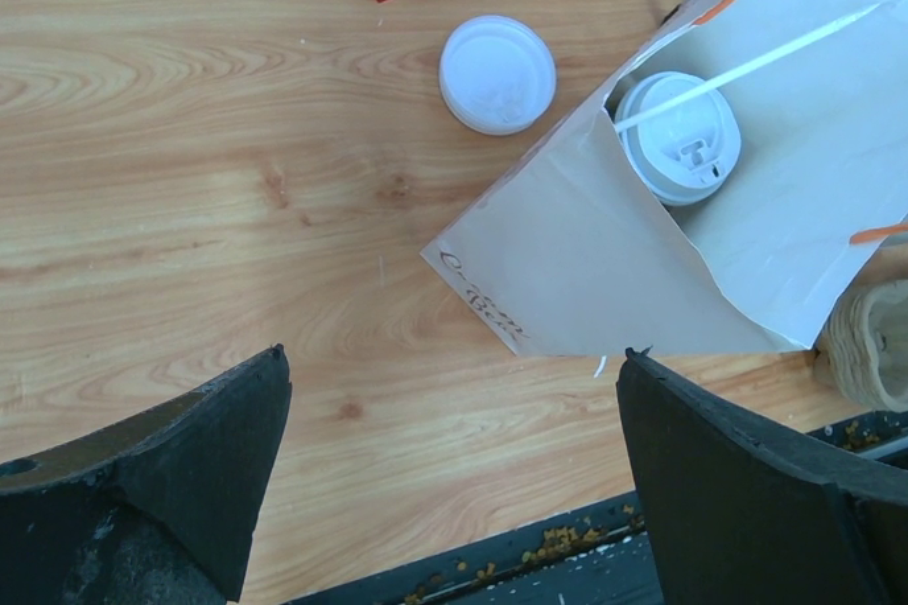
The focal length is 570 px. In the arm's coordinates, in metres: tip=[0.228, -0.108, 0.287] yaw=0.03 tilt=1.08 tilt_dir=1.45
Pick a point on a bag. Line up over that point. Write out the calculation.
Bag: at (594, 274)
Where the gripper would land: (349, 378)
Gap right in the picture ≈ 0.089 m
Gap up in the picture ≈ 0.046 m
Picture right, in the arm's axes = (cos(yaw), sin(yaw)) = (cos(0.03), sin(0.03)) = (1.000, 0.030)
Picture up, in the arm's axes = (-sin(yaw), cos(yaw)) = (-0.030, 1.000)
Move = gap right * picture right + gap up * picture up = 0.089 * (1.000, 0.030) + 0.046 * (-0.030, 1.000) = (0.088, 0.049) m
Goal = tip + move = (0.228, -0.108) + (0.088, 0.049) = (0.316, -0.059) m
Length of the move = sqrt(0.088^2 + 0.049^2) = 0.101 m
Lined up already (within 0.02 m)? 0.101 >= 0.02, so no
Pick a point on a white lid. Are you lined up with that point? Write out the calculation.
White lid: at (496, 60)
Where the gripper would land: (349, 378)
Gap right in the picture ≈ 0.100 m
Gap up in the picture ≈ 0.250 m
Picture right, in the arm's axes = (cos(yaw), sin(yaw)) = (cos(0.03), sin(0.03)) = (1.000, 0.030)
Picture up, in the arm's axes = (-sin(yaw), cos(yaw)) = (-0.030, 1.000)
Move = gap right * picture right + gap up * picture up = 0.100 * (1.000, 0.030) + 0.250 * (-0.030, 1.000) = (0.092, 0.253) m
Goal = tip + move = (0.228, -0.108) + (0.092, 0.253) = (0.320, 0.145) m
Length of the move = sqrt(0.092^2 + 0.253^2) = 0.269 m
Lined up (within 0.02 m)? 0.269 >= 0.02, so no
